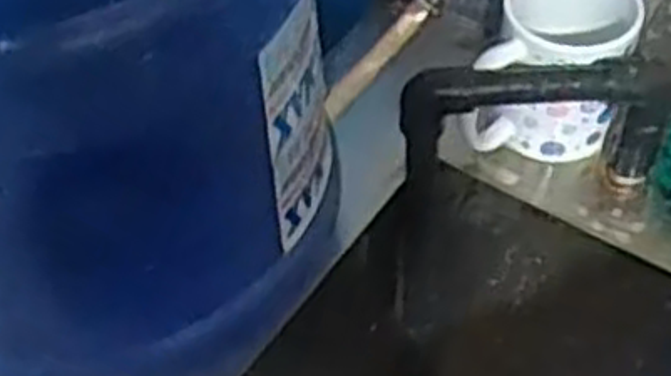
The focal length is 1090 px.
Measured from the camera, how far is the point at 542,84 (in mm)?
607

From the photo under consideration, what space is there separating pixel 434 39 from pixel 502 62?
158 millimetres

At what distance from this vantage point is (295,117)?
0.509m

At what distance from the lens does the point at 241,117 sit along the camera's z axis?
47.1cm

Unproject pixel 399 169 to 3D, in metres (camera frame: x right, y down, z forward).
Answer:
(0.039, -0.011, 0.669)

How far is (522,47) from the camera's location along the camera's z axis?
24.53 inches

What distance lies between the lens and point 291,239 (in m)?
0.551

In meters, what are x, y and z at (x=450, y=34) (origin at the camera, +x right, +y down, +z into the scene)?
(0.082, -0.109, 0.773)

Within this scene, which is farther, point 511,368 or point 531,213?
point 511,368

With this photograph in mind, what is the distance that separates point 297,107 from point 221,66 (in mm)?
73

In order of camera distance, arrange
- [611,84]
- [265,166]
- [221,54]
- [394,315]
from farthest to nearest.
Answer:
[394,315], [611,84], [265,166], [221,54]

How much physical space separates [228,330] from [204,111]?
0.140 meters

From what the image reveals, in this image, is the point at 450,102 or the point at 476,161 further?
the point at 476,161

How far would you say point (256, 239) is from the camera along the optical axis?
529mm

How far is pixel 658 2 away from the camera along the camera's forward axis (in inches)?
25.57

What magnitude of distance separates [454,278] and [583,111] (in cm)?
18.2

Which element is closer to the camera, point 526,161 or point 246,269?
point 246,269

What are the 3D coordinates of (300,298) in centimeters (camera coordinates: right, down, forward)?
(-1.9, 6.1, 60.0)

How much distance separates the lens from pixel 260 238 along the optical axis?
530 mm

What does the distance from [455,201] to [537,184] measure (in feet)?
0.181

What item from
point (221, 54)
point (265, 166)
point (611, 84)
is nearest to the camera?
point (221, 54)

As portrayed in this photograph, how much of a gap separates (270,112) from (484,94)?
171 mm

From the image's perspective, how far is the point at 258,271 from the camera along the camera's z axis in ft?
1.774
